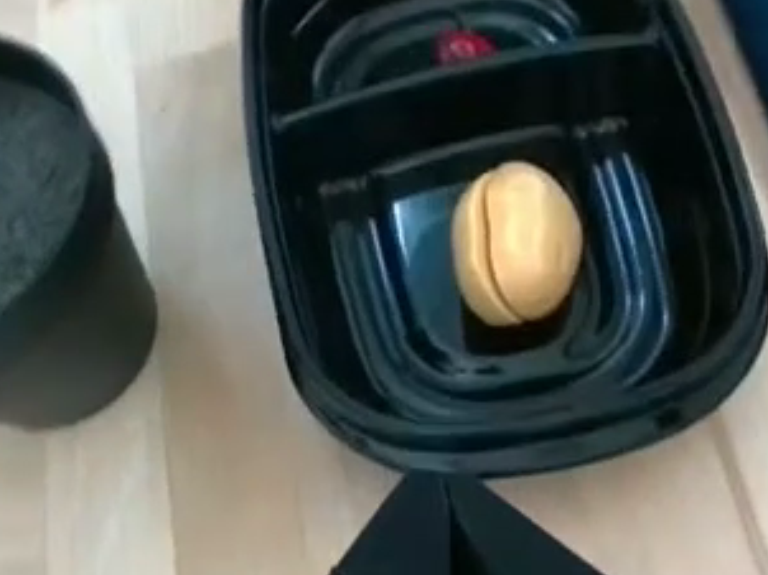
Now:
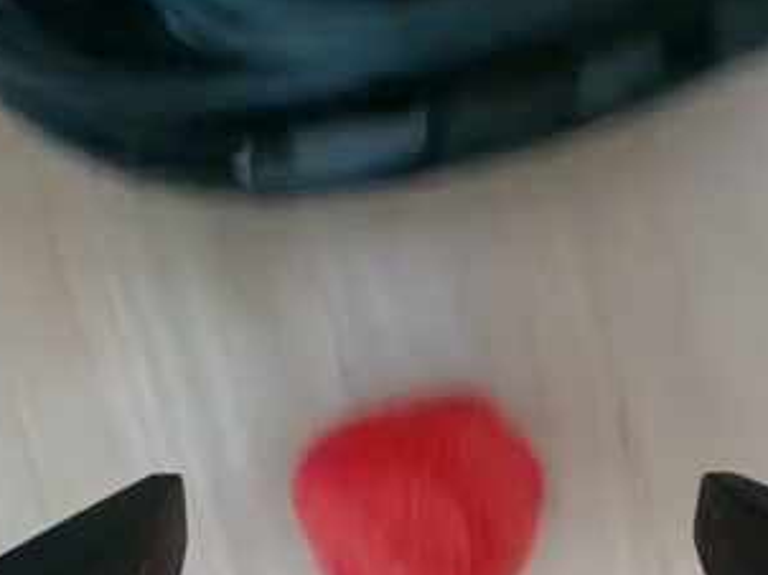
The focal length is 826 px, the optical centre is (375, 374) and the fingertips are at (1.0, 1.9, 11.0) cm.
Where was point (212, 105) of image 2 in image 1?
[399, 430]
